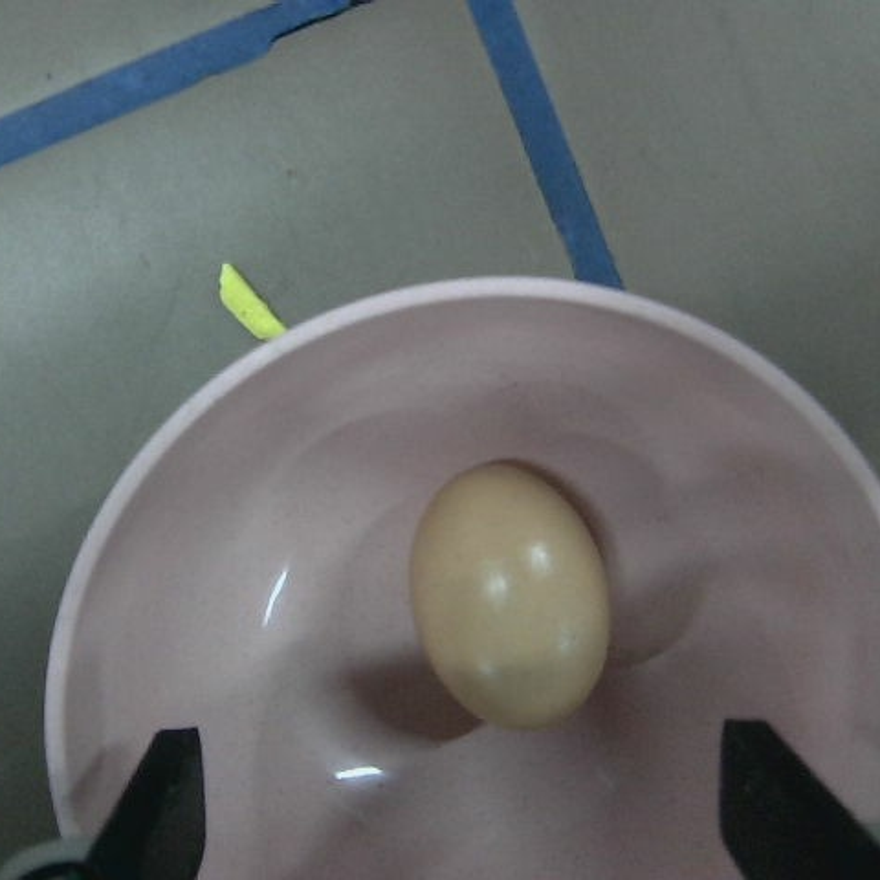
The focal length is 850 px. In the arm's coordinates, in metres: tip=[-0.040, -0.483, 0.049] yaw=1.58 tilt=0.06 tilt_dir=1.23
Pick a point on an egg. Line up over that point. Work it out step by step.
Egg: pixel (508, 591)
Spot straight below the gripper: (441, 696)
Gap right in the picture: about 0.013 m
Gap up in the picture: about 0.025 m
Picture right, in the arm's axes = (cos(yaw), sin(yaw)) = (cos(1.58), sin(1.58)) = (-0.009, 1.000)
Picture up, in the arm's axes = (-sin(yaw), cos(yaw)) = (-1.000, -0.009)
Move = gap right * picture right + gap up * picture up = 0.013 * (-0.009, 1.000) + 0.025 * (-1.000, -0.009) = (-0.025, 0.013) m
Goal = tip + move = (-0.040, -0.483) + (-0.025, 0.013) = (-0.065, -0.470) m
Distance to move = sqrt((-0.025)^2 + 0.013^2) = 0.028 m
Already lined up (within 0.02 m)? 0.028 >= 0.02, so no
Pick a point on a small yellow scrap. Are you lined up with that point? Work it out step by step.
Small yellow scrap: pixel (244, 303)
Spot straight below the gripper: (441, 696)
Gap right in the picture: about -0.043 m
Gap up in the picture: about 0.085 m
Picture right, in the arm's axes = (cos(yaw), sin(yaw)) = (cos(1.58), sin(1.58)) = (-0.009, 1.000)
Picture up, in the arm's axes = (-sin(yaw), cos(yaw)) = (-1.000, -0.009)
Move = gap right * picture right + gap up * picture up = -0.043 * (-0.009, 1.000) + 0.085 * (-1.000, -0.009) = (-0.085, -0.044) m
Goal = tip + move = (-0.040, -0.483) + (-0.085, -0.044) = (-0.125, -0.527) m
Distance to move = sqrt((-0.085)^2 + (-0.044)^2) = 0.096 m
Lined up (within 0.02 m)? 0.096 >= 0.02, so no
